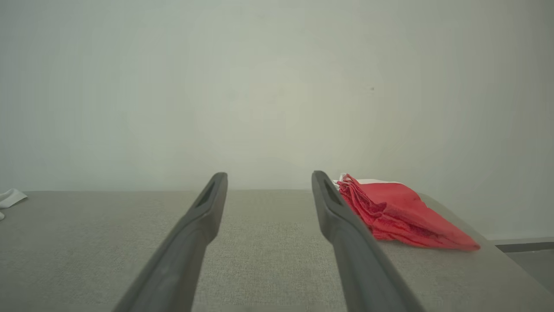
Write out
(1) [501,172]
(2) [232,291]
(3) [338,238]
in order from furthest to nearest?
(1) [501,172], (2) [232,291], (3) [338,238]

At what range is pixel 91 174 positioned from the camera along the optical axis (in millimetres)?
615

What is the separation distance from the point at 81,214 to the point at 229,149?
1.122ft

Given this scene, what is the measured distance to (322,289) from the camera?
0.23 metres

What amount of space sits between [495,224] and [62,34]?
1378 millimetres

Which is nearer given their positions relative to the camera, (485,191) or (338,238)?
(338,238)

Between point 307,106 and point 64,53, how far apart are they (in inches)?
25.52

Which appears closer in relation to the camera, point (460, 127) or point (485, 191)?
point (460, 127)

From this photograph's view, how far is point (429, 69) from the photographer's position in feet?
1.70

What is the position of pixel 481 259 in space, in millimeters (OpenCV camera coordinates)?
(279, 121, 278)

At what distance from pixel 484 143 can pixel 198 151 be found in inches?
31.93

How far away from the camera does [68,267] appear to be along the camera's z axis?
25.4 cm

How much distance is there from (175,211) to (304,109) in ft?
1.27

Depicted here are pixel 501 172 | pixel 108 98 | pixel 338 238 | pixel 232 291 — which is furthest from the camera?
pixel 501 172

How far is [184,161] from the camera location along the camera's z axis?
1.968 ft

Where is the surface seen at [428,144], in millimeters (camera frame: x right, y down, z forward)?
(417, -78, 579)

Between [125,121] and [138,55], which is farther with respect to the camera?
[125,121]

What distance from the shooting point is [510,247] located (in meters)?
0.69

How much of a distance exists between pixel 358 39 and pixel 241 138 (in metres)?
0.38

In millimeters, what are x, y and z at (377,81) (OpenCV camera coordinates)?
(249, -231, 528)

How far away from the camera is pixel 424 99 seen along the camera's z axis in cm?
54.0

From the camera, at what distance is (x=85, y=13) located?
0.48m

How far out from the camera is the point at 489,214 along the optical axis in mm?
649
